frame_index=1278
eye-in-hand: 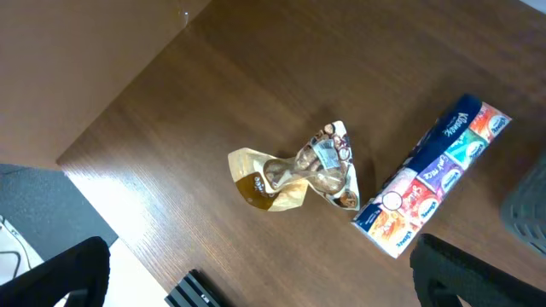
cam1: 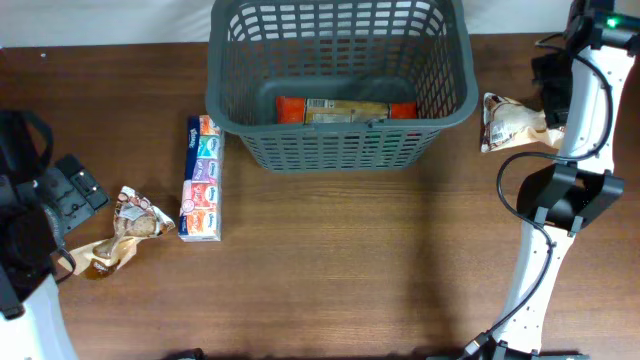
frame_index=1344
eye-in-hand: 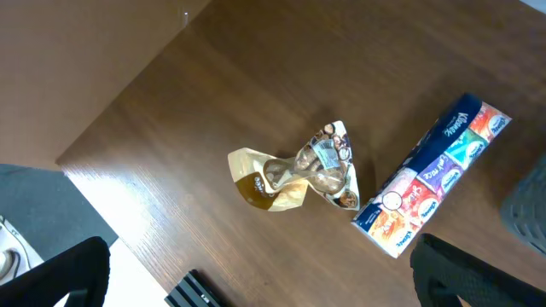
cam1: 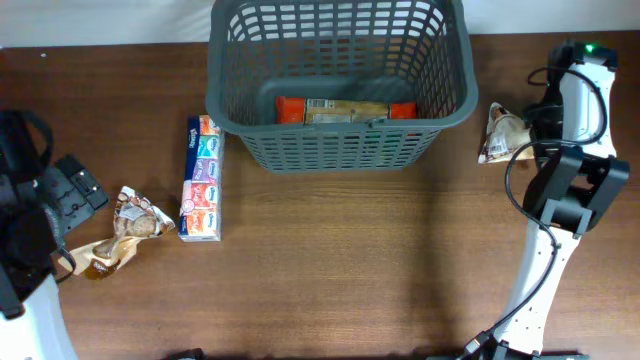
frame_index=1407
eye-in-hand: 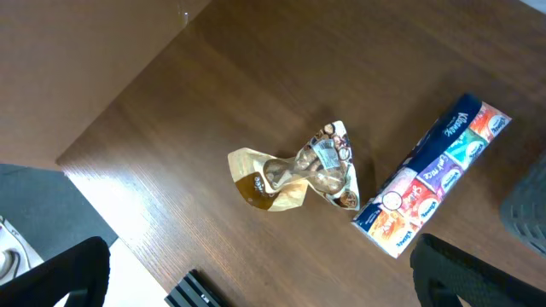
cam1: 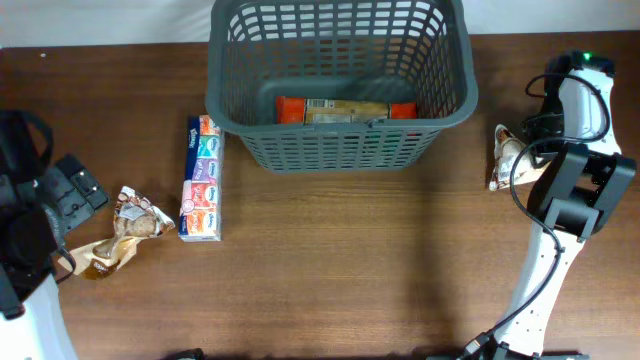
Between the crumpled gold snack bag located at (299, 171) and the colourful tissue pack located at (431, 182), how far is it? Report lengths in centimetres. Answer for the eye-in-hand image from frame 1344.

19.2 cm.

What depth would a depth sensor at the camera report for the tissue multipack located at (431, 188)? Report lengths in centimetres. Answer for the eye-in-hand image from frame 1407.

39.4 cm.

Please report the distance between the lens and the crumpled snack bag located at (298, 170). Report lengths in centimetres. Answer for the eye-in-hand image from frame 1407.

44.2 cm.

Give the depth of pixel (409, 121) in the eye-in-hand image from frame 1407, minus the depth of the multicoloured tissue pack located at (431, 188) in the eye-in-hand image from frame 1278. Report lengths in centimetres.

8.0 cm.

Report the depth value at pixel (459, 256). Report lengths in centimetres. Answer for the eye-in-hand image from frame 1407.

7.3 cm.

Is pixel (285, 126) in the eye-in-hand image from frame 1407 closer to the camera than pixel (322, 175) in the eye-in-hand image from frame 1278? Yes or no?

No.

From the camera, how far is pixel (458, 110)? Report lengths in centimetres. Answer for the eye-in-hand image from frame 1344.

41.4 cm.

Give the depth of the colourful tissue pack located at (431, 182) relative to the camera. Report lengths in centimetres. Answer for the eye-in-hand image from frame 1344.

39.5 cm.

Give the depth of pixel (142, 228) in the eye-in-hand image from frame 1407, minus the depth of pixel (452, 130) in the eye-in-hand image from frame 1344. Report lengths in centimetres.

9.4 cm.

